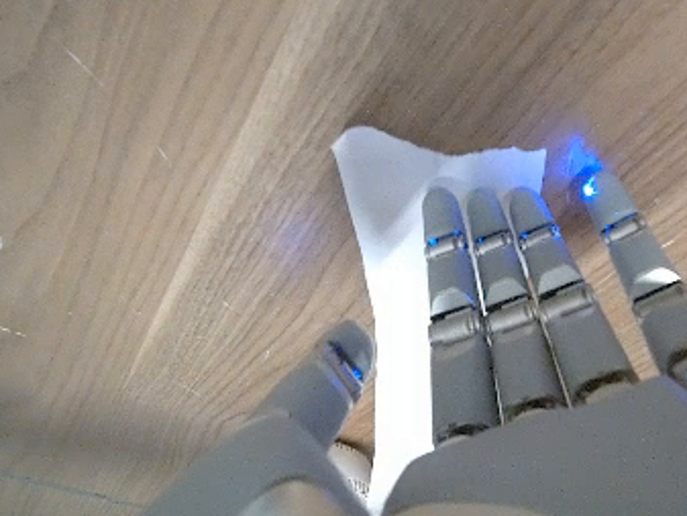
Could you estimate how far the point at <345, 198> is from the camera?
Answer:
about 19.7 cm
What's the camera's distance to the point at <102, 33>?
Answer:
about 17.6 cm
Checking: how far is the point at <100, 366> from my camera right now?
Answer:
about 33.1 cm
